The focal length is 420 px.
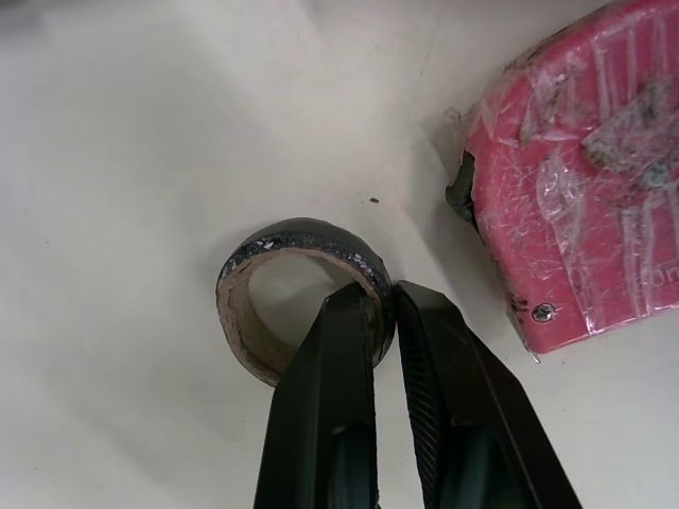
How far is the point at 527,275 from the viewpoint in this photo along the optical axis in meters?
0.078

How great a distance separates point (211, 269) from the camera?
9.7cm

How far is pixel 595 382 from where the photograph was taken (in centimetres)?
10.2

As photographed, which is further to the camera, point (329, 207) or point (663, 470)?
point (663, 470)

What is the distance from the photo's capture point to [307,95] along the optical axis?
81 mm

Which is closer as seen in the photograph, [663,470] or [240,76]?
[240,76]

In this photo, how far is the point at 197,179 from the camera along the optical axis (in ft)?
0.289

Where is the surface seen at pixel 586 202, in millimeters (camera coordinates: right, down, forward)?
(43, -9, 73)

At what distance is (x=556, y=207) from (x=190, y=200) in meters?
0.073

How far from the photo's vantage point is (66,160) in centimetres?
8.8

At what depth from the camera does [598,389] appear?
0.103 metres

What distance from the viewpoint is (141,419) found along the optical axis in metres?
0.118

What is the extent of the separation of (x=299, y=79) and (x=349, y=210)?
28mm

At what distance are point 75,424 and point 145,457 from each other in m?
0.023

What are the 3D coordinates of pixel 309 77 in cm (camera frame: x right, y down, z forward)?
(-0.7, -3.4, 7.9)

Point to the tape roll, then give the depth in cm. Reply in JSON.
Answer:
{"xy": [302, 292], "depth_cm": 10.2}

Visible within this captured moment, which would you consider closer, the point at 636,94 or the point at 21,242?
the point at 636,94

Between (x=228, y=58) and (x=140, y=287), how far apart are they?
0.057m
